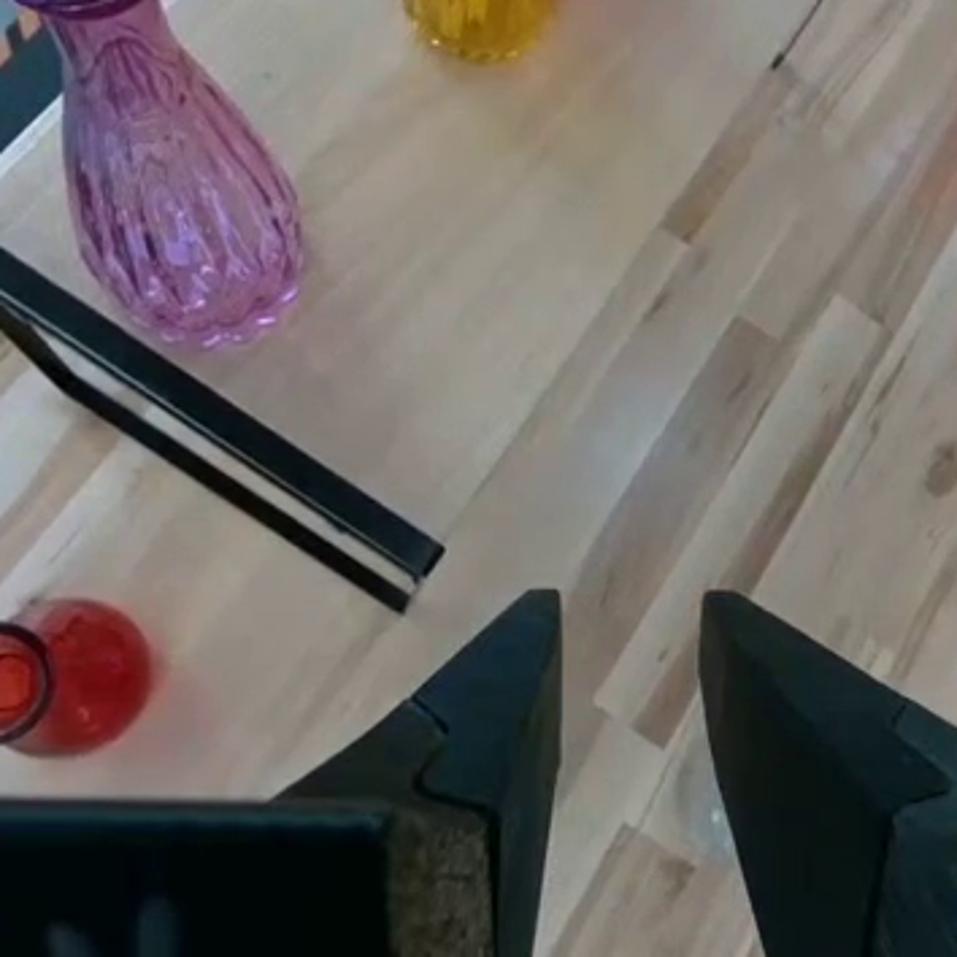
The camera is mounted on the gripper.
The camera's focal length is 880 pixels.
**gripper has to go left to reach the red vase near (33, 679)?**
yep

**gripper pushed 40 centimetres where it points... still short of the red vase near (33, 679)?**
nope

